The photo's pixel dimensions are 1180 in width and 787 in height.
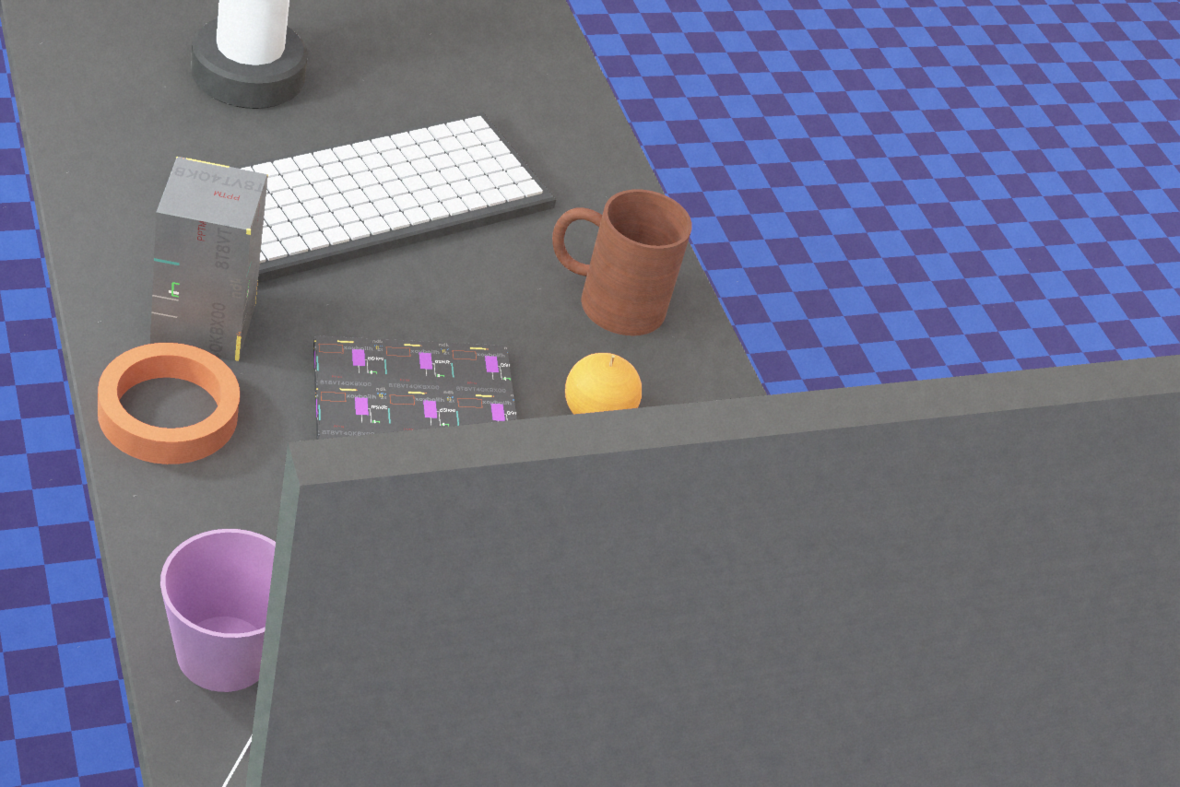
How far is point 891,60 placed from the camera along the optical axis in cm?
331.9

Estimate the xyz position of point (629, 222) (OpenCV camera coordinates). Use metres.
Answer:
(0.033, -0.143, 1.601)

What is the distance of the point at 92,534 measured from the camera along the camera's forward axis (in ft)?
7.419

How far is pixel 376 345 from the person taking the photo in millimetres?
1515

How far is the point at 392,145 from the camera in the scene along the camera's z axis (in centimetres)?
168.8

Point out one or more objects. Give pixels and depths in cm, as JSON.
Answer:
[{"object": "mug", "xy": [627, 266], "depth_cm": 154.7}]

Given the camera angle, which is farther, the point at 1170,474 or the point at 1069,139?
the point at 1069,139

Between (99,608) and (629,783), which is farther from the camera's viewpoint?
(99,608)

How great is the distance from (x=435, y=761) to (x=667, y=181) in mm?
2219

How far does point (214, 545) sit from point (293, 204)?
42.7 centimetres

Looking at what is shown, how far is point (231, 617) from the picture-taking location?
1.311 meters

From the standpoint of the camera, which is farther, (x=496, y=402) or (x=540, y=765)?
(x=496, y=402)

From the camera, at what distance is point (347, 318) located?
1547 mm

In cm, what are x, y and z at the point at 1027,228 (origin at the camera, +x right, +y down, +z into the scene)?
(69.6, -26.3, 305.1)

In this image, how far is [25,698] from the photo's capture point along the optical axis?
208.5cm

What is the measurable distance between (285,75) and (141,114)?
130 millimetres

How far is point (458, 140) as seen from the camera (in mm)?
1715

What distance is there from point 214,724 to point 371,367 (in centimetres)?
34.8
